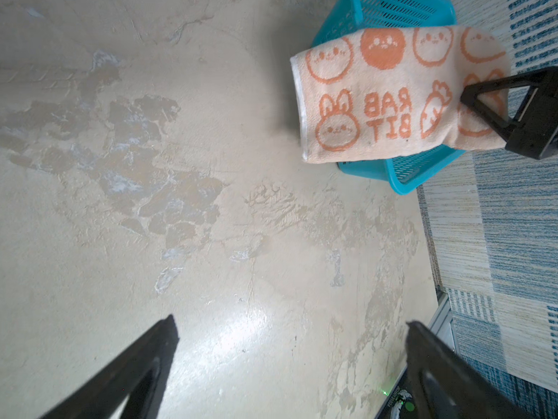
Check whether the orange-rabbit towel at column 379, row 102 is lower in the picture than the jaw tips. no
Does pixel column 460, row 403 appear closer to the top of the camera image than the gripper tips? no
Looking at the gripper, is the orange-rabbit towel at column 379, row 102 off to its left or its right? right
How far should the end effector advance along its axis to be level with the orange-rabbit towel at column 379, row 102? roughly 229 millimetres
